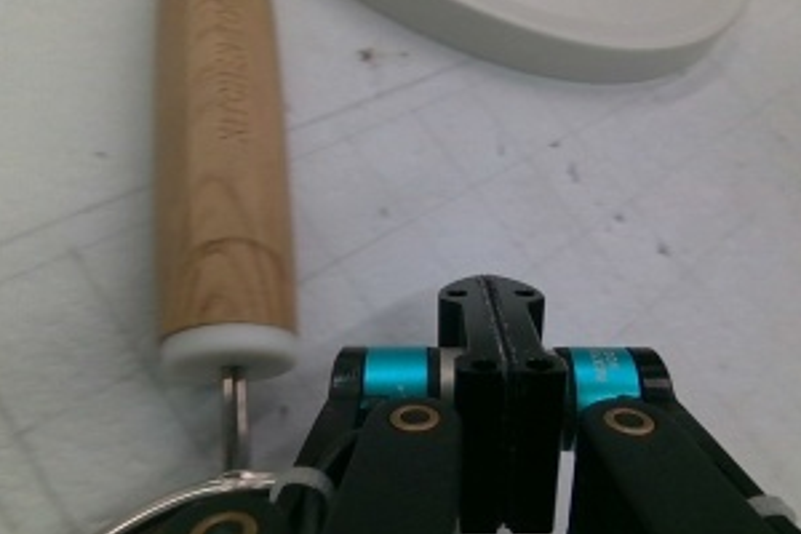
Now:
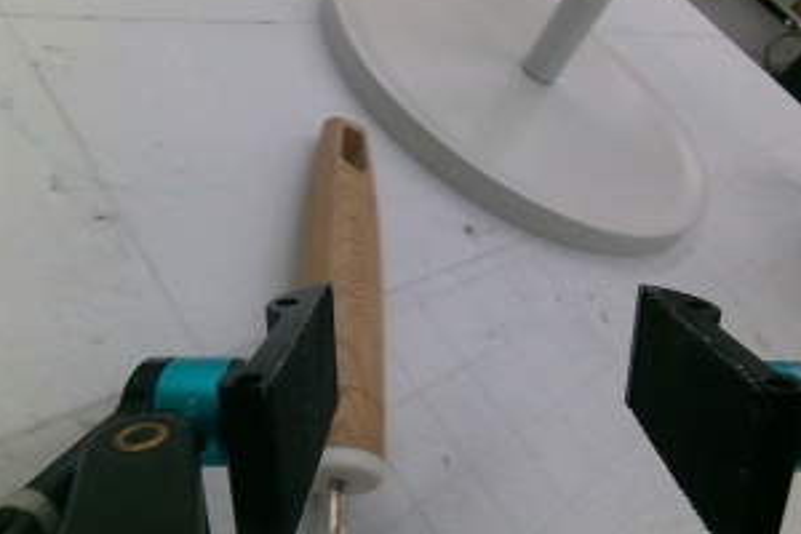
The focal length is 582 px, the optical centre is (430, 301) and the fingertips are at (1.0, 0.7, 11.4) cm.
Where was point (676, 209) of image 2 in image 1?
[701, 7]
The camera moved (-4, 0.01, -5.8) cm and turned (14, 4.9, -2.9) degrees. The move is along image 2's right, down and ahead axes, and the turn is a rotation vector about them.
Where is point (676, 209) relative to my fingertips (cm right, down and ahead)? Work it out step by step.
Match in image 1: (701, 7)
Lens distortion: small
Corrected for the turn = (701, 7) rotated by (-14, -4.9, 2.9) degrees = (633, 186)
Disparity in x = 633 − 676 = -43 px
Pixels from centre = 633 − 430 = 203 px
Depth = (focal length × move right − pixels from centre × move ahead) / disparity = (582 × (-4) − 203 × (-5.8)) / (-43) = (-2328 − (-1177.4)) / (-43) = -1150.6 / (-43) = 26.8 cm
Right of the camera = (x − centre x) × depth / focal length = (676 − 430) × 26.8 / 582 = 11.3 cm
Down from the camera = (y − centre y) × depth / focal length = (209 − 301) × 26.8 / 582 = -4.2 cm
Offset = (right, down, depth) − fingertips = (11.3, -4.2, 26.8) − (1.0, 0.7, 11.4) = (10.3, -4.9, 15.4) cm
Between the fingers? no
